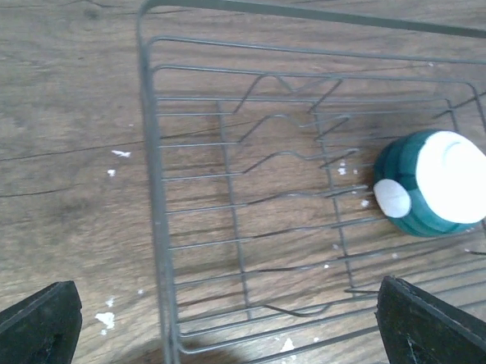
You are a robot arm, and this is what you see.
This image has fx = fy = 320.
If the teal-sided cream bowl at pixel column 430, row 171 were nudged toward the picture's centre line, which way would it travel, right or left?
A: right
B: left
B
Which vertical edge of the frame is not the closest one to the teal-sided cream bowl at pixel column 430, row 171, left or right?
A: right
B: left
B
